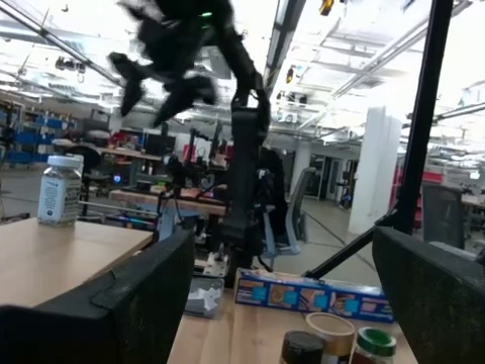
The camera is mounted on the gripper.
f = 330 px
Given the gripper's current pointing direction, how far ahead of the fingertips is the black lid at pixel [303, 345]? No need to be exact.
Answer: 7 inches.
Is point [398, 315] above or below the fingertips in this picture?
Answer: Below.
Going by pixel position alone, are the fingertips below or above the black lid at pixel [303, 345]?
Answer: Above.
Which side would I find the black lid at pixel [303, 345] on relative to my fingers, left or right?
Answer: Right.
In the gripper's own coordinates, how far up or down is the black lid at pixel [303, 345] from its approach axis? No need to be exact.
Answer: Down: 9 inches.
